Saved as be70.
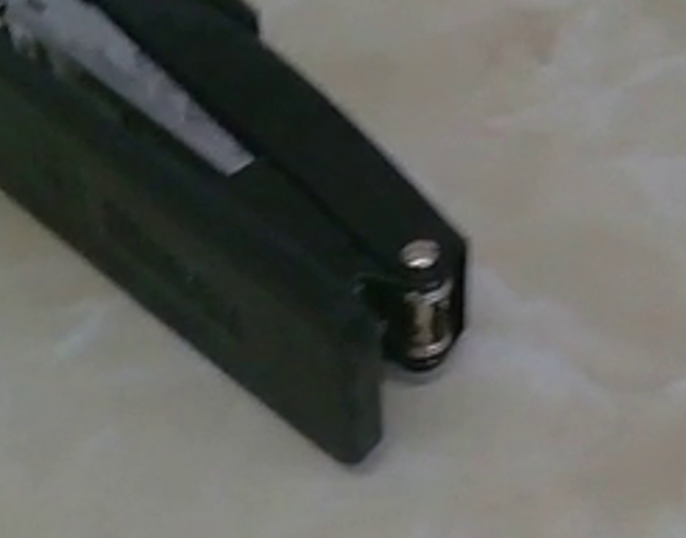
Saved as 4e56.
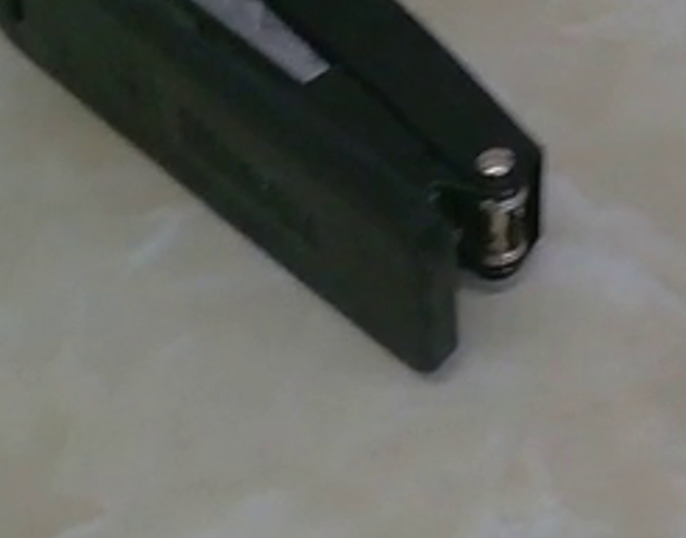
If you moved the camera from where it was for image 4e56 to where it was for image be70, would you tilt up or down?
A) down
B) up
B
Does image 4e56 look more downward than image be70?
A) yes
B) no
A
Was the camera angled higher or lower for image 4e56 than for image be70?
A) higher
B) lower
B
